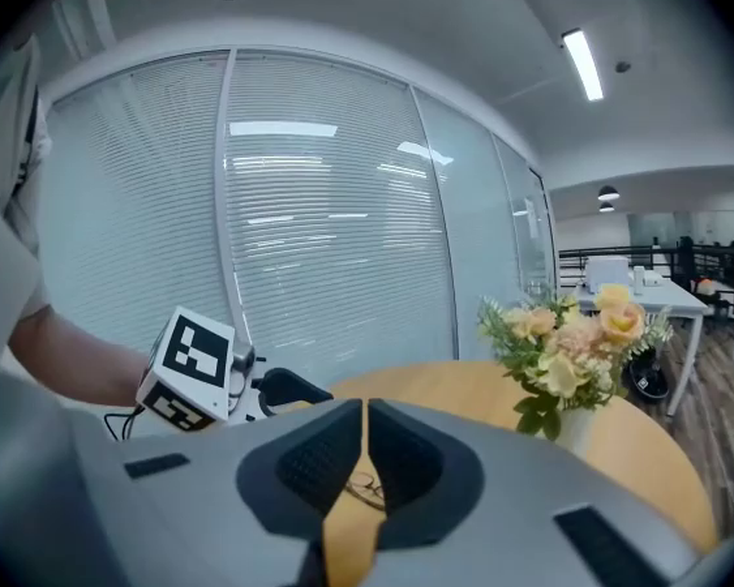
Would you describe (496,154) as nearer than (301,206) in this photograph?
No

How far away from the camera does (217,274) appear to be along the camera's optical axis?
0.573 metres

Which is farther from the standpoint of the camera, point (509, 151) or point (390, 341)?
point (509, 151)

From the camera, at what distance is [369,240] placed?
0.844 metres

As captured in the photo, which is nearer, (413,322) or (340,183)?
(340,183)

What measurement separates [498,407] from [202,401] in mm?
572

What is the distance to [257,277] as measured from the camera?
0.633 metres

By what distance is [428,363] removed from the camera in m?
0.708

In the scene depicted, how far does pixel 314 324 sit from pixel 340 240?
0.349 m

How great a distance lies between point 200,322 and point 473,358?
5.020 ft

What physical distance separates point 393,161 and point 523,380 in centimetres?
106.2

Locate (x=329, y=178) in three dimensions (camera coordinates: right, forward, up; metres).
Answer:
(-0.156, 0.748, 0.482)

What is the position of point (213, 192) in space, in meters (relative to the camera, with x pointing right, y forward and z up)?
(-0.542, 0.549, 0.364)

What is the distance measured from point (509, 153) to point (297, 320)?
8.873ft

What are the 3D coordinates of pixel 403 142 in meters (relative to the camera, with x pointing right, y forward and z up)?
(0.202, 0.934, 0.836)

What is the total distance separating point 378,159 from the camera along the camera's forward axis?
0.859 meters

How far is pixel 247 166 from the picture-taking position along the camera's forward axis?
0.593 meters

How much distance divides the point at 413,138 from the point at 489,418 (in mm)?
1339

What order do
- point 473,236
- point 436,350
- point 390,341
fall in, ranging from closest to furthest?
point 390,341, point 436,350, point 473,236

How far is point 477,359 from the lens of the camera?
1312mm

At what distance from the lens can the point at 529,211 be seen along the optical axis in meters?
1.897

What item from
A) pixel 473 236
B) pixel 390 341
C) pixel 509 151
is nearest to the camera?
pixel 390 341

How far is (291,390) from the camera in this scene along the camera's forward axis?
22.1cm
